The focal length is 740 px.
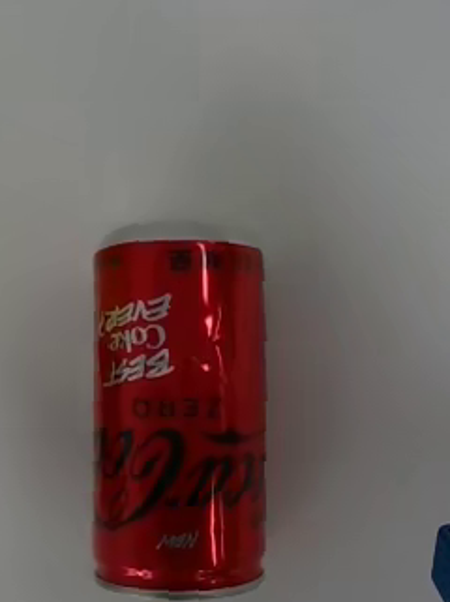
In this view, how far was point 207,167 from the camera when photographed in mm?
259

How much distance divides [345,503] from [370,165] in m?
0.11

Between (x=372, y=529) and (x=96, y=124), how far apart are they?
17.0cm

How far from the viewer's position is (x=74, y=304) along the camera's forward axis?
26.6 cm

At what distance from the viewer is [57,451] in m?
0.26

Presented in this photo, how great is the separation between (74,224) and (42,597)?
0.448ft

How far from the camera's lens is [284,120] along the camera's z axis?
254mm

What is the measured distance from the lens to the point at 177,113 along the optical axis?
0.867ft

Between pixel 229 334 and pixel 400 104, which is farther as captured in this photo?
pixel 400 104

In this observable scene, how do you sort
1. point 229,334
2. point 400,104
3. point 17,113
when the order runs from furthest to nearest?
point 17,113, point 400,104, point 229,334

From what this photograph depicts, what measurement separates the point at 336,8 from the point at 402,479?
15.5cm

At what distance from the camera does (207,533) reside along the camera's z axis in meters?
0.20

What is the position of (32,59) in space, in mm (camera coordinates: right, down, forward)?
(-74, -93, 282)

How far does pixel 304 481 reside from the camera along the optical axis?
23.8 cm

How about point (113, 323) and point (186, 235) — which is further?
point (186, 235)

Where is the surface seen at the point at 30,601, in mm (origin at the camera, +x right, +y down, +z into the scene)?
(-70, 109, 257)

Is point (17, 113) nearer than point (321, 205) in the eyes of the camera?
No

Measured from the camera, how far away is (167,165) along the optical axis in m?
0.26

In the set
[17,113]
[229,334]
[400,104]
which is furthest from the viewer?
[17,113]

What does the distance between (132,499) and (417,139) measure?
0.467ft

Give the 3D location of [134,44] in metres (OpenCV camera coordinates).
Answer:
(-0.033, -0.093, 0.272)

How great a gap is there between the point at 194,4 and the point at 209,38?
14 mm

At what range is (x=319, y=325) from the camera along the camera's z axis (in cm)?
24.3
